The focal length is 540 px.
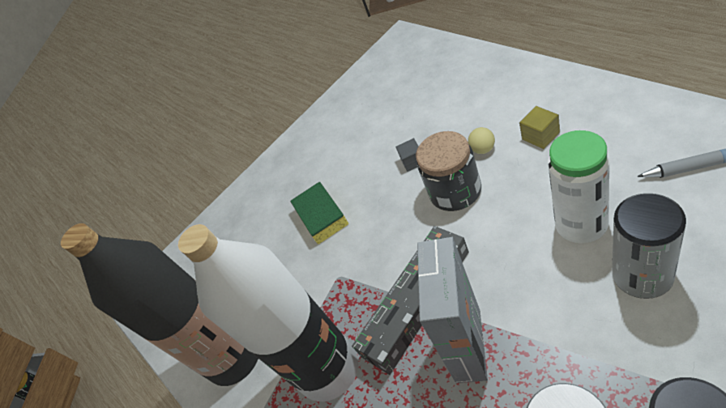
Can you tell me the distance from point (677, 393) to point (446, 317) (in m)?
0.198

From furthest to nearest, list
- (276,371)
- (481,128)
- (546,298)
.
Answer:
1. (481,128)
2. (546,298)
3. (276,371)

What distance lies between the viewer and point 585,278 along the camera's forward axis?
0.662 m

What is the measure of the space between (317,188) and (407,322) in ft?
0.975

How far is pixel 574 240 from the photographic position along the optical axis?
0.686 m

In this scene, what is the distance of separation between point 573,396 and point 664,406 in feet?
0.242

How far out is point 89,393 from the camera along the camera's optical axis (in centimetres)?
168.2

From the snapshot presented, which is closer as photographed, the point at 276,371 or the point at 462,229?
the point at 276,371

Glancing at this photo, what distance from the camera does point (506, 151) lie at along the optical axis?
0.821 metres

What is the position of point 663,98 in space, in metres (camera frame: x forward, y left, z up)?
(0.784, -0.436, 0.154)

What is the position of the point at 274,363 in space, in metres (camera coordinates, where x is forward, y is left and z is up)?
(0.581, 0.095, -0.171)

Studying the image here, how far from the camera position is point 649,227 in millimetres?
543

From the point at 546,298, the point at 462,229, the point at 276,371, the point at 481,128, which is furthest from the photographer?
the point at 481,128

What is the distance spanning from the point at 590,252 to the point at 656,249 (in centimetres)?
14.1

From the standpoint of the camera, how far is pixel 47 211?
236.0 centimetres

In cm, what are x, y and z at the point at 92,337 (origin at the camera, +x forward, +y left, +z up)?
(182.0, 91.1, -45.2)

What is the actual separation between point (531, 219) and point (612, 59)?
51.85 inches

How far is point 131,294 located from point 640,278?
0.544 m

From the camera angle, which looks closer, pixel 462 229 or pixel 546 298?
pixel 546 298

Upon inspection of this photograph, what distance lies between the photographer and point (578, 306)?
643 millimetres

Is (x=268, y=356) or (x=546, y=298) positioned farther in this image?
(x=546, y=298)

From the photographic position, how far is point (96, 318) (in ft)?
6.130

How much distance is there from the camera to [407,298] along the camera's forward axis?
681 millimetres
